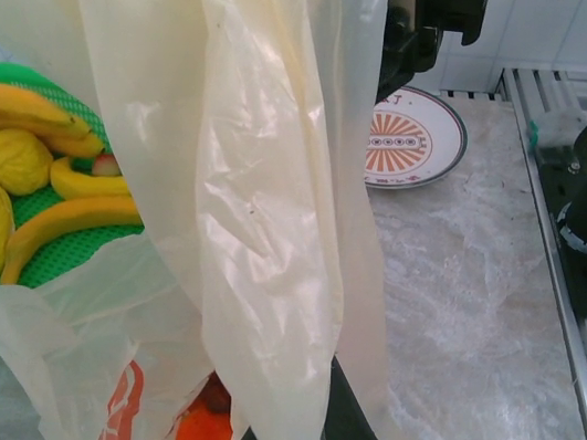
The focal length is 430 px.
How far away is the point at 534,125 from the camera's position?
54.0cm

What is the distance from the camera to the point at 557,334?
38.2 centimetres

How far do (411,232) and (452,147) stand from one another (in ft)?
0.437

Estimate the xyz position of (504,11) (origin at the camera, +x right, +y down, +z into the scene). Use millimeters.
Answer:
(292, -287, 587)

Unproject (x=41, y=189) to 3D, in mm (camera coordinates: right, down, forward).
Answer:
(-300, -36, 518)

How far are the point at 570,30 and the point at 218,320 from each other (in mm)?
713

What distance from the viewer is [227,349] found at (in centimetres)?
7.0

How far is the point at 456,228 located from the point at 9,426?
45.2 centimetres

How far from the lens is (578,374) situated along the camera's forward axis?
359mm

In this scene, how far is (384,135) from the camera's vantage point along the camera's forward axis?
21.76 inches

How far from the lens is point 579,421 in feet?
1.100

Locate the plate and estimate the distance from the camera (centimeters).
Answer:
[415, 142], 54.2 centimeters

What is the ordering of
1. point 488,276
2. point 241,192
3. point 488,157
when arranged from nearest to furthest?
point 241,192 < point 488,276 < point 488,157

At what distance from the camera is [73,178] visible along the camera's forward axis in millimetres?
484

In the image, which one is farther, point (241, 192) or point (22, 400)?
point (22, 400)

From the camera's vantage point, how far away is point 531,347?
375mm

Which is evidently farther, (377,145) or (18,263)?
(377,145)
